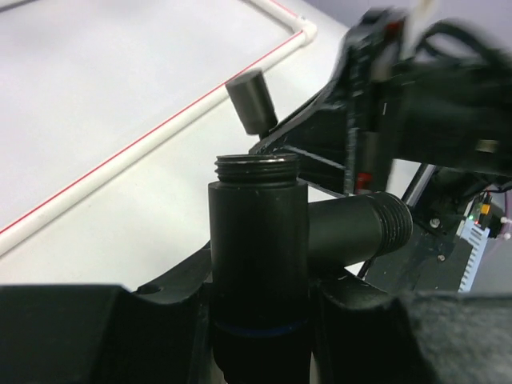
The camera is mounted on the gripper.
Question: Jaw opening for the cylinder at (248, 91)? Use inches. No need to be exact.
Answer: Roughly 1 inch.

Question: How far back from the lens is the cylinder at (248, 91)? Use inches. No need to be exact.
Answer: The cylinder at (248, 91) sits about 8 inches away.

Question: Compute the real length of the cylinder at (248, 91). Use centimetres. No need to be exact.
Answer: Around 5 centimetres long.

